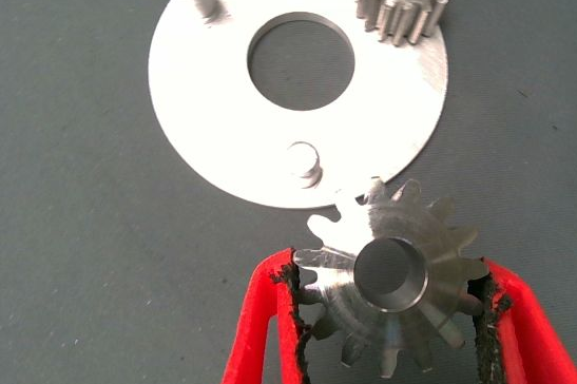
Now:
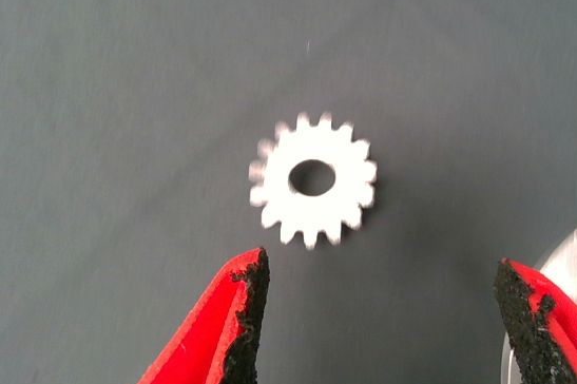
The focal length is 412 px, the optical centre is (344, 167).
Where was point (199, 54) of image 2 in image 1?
out of view
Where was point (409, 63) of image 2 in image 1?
out of view
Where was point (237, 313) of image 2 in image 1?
on the gripper
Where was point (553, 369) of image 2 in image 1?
on the gripper
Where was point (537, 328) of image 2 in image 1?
on the gripper
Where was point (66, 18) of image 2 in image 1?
out of view
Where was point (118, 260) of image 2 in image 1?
out of view
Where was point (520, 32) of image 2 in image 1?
out of view
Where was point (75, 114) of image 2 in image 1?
out of view
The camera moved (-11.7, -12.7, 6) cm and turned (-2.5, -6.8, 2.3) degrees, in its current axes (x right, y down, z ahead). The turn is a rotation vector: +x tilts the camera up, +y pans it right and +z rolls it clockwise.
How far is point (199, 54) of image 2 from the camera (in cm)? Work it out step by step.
In image 1: out of view, so can't triangulate
Depth by eye ≈ 16.2 cm
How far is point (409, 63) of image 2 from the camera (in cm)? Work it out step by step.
In image 1: out of view, so can't triangulate
Depth by eye ≈ 15.7 cm
